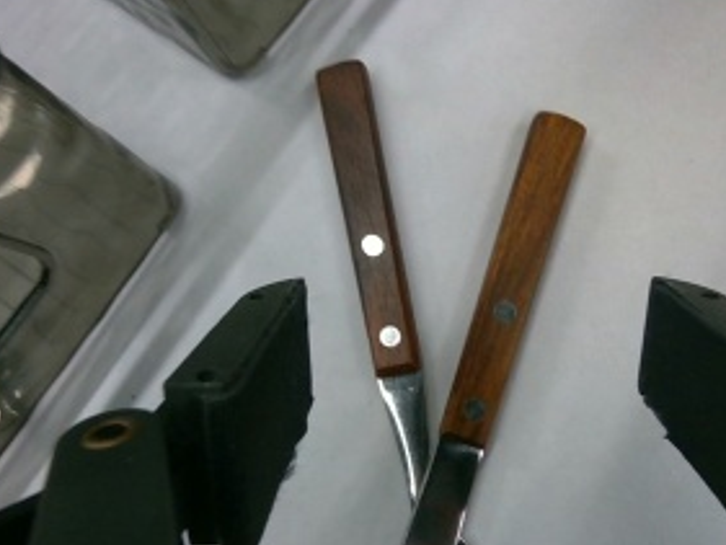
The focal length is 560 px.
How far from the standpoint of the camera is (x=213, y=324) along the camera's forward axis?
0.178m

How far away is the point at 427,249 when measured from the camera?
169 millimetres

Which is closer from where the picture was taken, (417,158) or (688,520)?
(688,520)

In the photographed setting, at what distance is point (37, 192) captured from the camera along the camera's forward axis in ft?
0.452

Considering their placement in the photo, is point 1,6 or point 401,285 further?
point 1,6

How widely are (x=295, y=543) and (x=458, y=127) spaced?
0.132 m

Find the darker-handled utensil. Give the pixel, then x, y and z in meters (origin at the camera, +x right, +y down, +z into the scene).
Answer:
[368,244], at (0.002, -0.008, 0.163)

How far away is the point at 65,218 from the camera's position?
14.8 centimetres

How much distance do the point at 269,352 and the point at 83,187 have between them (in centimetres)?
9.3

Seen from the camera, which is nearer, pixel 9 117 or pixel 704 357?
pixel 704 357

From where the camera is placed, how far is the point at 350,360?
0.167 meters

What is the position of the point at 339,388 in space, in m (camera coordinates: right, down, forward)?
(-0.006, 0.034, 0.166)

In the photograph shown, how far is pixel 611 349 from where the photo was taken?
0.152 metres

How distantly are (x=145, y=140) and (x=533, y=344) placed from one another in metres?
0.142

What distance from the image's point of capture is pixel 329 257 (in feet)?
0.574

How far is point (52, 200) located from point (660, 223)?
16.1cm

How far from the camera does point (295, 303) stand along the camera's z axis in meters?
0.094

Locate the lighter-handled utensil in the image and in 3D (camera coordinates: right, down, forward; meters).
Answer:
(512,282), at (0.042, 0.003, 0.152)

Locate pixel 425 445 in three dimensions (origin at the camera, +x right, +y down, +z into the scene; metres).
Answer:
(0.017, 0.048, 0.154)
